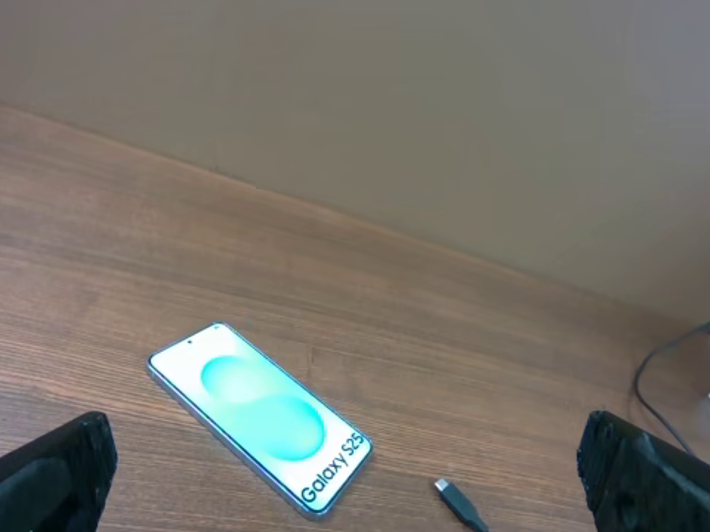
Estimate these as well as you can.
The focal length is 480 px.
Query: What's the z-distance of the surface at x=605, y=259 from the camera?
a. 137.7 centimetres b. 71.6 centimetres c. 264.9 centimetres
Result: b
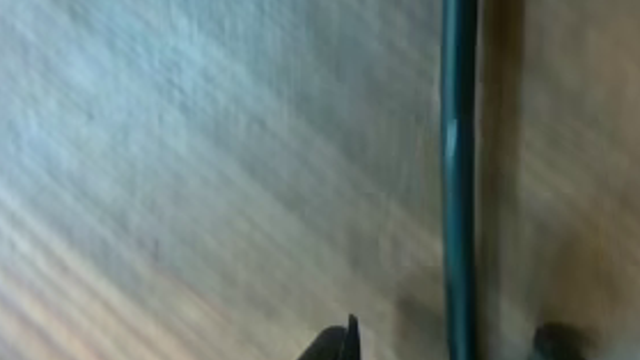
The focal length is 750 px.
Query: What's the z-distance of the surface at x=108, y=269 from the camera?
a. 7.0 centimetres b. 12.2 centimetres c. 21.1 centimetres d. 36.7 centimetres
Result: b
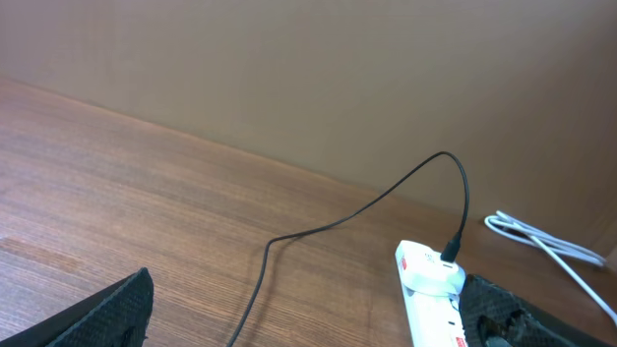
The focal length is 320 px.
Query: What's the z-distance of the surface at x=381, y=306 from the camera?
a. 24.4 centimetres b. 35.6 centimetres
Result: b
